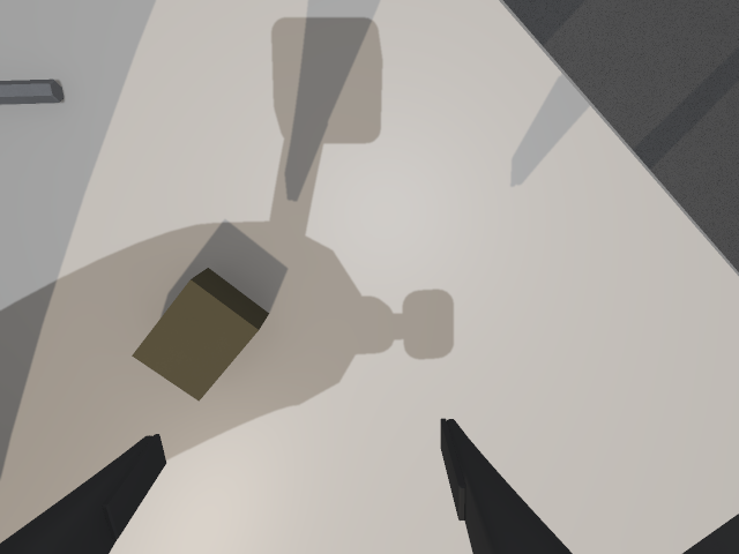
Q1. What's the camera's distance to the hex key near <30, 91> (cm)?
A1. about 15.8 centimetres

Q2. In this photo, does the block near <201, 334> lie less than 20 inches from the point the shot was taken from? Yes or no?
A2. yes

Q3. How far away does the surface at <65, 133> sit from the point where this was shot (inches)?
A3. about 6.7 inches

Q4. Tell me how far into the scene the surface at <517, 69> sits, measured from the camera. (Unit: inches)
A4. about 6.5 inches

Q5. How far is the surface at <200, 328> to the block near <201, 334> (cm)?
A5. about 0.3 centimetres

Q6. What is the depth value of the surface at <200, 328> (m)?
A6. about 0.172 metres

